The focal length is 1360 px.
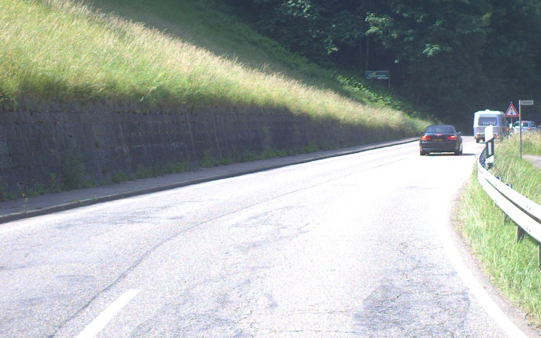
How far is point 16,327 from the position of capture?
10387mm

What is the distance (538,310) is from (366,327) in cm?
166

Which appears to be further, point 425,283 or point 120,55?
point 120,55

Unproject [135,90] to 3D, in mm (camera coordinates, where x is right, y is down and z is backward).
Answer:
(-3542, -2043, -35601)

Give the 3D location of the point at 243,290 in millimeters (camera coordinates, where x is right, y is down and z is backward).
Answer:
(-239, 1088, -12229)

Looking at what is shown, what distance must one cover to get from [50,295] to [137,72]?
25210 mm

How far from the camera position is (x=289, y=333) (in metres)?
9.87

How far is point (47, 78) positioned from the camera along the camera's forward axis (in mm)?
29225

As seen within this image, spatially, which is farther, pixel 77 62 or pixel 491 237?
pixel 77 62

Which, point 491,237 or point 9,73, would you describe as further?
point 9,73

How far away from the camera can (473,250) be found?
15693 mm

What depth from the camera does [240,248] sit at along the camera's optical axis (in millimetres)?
16410

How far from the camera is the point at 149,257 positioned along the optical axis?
15394mm

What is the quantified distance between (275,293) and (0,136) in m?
15.0

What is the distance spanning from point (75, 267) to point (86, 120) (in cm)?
1718

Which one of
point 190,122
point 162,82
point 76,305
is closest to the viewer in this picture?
point 76,305

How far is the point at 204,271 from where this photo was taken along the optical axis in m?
13.9

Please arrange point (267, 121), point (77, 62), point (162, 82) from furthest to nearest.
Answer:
point (267, 121)
point (162, 82)
point (77, 62)

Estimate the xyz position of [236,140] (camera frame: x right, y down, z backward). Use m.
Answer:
(-1.16, -0.97, -46.45)

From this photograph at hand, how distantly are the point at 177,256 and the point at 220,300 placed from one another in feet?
12.1

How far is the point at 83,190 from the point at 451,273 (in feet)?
53.9

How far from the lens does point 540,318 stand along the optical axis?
1056cm

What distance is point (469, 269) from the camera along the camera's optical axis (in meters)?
13.8
